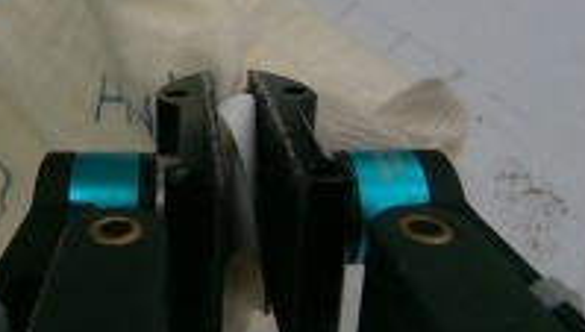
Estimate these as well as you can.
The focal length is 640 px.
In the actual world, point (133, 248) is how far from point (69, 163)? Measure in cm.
Around 2.2 cm.

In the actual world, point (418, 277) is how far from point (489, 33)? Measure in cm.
Around 16.0 cm.

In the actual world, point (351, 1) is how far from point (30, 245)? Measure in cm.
Around 16.3 cm.

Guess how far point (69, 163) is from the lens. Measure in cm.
The camera is 8.1 cm from point (69, 163).

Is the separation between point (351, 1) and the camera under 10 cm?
No.

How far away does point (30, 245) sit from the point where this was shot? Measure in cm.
About 7.1 cm.

